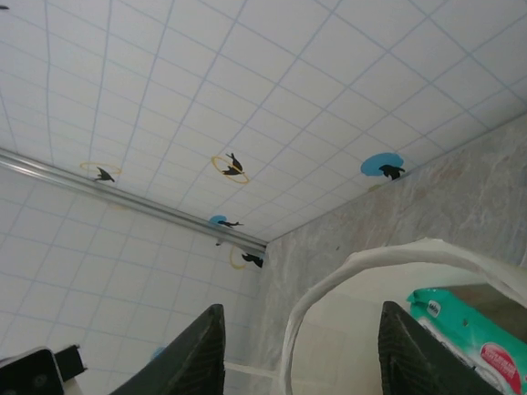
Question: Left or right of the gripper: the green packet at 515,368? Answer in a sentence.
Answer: The green packet at 515,368 is positioned to the gripper's right.

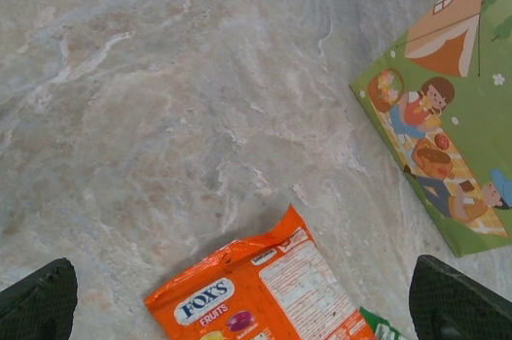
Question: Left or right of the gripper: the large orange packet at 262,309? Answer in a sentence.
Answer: The large orange packet at 262,309 is positioned to the gripper's right.

